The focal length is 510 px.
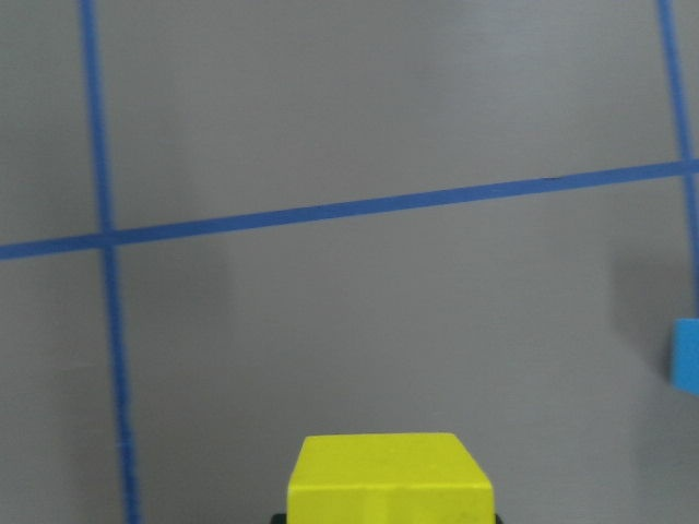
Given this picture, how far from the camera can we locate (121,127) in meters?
0.340

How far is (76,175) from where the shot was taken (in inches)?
13.30

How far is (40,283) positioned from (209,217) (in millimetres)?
119

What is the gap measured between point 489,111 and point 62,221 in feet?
0.976

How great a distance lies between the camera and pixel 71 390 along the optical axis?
1.100 feet

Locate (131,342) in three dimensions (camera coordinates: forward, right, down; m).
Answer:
(0.338, -0.145, 0.052)

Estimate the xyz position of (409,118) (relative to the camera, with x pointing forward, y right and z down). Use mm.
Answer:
(347, 41, -100)

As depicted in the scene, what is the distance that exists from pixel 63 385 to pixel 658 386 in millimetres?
404

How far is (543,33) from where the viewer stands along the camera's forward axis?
0.351 metres

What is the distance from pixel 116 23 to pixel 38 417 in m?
0.269

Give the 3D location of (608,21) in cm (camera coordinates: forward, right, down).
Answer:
(35.3, 18.1, -17.0)

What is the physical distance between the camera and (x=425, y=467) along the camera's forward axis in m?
0.136

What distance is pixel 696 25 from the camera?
1.165 ft

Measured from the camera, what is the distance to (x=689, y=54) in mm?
355

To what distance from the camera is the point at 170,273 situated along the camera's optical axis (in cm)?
33.9

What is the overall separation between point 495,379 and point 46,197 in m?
0.326

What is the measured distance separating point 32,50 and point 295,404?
0.296 metres

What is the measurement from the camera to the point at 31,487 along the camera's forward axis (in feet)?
1.093
